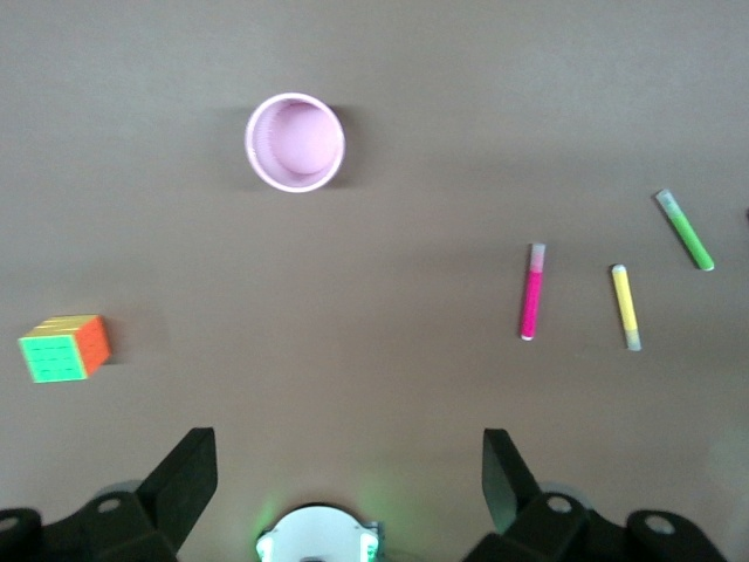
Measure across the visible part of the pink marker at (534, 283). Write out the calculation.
Actual span ≈ 13.0 cm
Edge pixels: (527, 340), (539, 243)
Apparent span = √((539 - 527)² + (340 - 243)²) = 98 px
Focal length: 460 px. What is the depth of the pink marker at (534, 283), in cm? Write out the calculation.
Depth = focal length · actual span / apparent span = 460 · 13.0 / 98 = 61.0 cm
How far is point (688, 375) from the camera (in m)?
0.655
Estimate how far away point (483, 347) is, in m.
0.620
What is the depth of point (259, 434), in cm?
64.8
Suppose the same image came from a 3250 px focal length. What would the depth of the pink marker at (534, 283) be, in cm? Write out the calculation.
Depth = focal length · actual span / apparent span = 3250 · 13.0 / 98 = 431.1 cm
